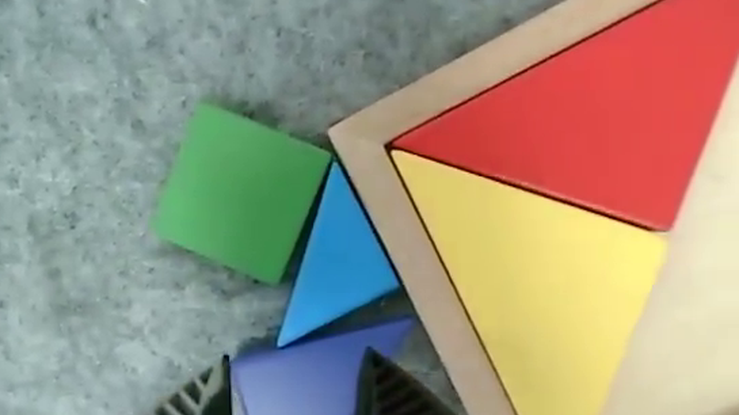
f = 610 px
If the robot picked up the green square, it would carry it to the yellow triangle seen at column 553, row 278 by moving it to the right in the frame.
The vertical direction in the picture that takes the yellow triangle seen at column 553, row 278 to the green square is up.
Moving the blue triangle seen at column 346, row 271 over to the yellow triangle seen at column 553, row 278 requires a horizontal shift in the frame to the right.
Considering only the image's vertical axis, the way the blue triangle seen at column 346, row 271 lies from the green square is down.
